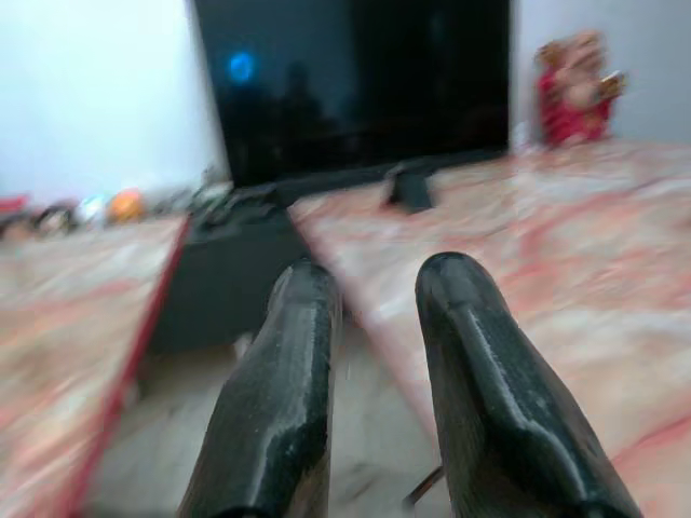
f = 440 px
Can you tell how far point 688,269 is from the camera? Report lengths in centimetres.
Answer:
The camera is 43.3 cm from point 688,269.
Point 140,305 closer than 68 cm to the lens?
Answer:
yes
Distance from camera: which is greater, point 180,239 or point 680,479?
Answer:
Point 180,239 is farther.
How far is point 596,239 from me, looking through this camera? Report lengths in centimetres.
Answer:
The depth is 52.8 cm.
